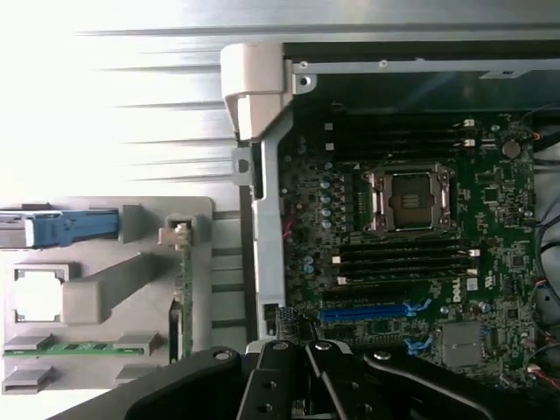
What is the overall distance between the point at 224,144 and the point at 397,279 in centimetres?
23.3

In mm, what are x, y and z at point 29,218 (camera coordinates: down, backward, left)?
(3, -214, 157)

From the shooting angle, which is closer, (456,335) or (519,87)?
(519,87)

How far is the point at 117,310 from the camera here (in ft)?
1.21

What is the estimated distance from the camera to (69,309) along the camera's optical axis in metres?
0.23

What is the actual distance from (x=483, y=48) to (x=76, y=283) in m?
0.30

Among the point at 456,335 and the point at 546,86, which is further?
the point at 456,335

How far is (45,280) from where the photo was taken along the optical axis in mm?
348

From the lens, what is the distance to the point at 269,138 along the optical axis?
22.2cm

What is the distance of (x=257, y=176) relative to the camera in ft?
0.73

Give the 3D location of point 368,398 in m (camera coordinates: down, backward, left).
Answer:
(0.042, -0.078, -0.021)

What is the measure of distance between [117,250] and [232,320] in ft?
0.47

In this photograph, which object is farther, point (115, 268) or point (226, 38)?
point (226, 38)

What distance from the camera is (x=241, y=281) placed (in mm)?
378

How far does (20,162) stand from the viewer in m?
0.36

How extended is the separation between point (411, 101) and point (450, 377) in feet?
0.95

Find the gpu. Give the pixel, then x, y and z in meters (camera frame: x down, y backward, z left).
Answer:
(181, 293), at (0.068, -0.294, 0.083)

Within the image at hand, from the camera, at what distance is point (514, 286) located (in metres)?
0.36

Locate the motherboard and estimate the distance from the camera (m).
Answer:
[412,262], 0.365 m
